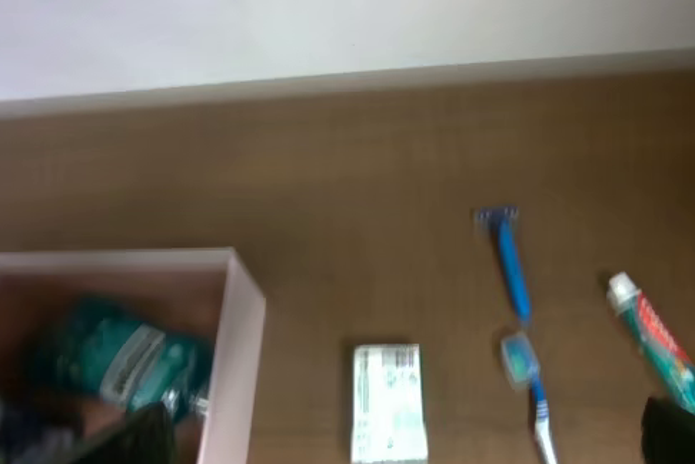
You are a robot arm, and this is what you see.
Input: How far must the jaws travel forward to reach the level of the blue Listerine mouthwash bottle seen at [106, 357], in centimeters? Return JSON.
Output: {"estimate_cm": 22.4}
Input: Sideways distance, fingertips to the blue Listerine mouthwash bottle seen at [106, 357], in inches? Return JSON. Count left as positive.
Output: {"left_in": 9.1}
